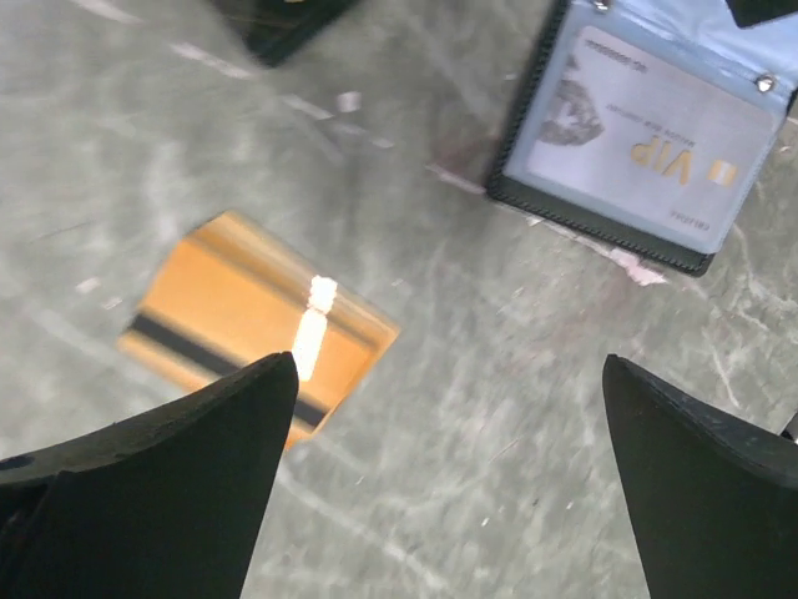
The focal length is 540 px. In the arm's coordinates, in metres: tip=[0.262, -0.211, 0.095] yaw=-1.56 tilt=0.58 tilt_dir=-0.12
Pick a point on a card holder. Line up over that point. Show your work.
Card holder: at (656, 90)
Where the gripper would land: (440, 283)
Error right in the picture ~ 0.080 m
Error up in the picture ~ 0.076 m
Picture right, in the arm's axes = (cos(yaw), sin(yaw)) = (cos(-1.56), sin(-1.56)) = (0.011, -1.000)
Picture up, in the arm's axes = (-sin(yaw), cos(yaw)) = (1.000, 0.011)
Move = error right * picture right + error up * picture up = 0.080 * (0.011, -1.000) + 0.076 * (1.000, 0.011) = (0.077, -0.079) m
New position = tip + move = (0.262, -0.211) + (0.077, -0.079) = (0.339, -0.290) m
Length of the move = sqrt(0.077**2 + (-0.079)**2) = 0.110 m
Already lined up (within 0.02 m)? 0.110 >= 0.02, so no
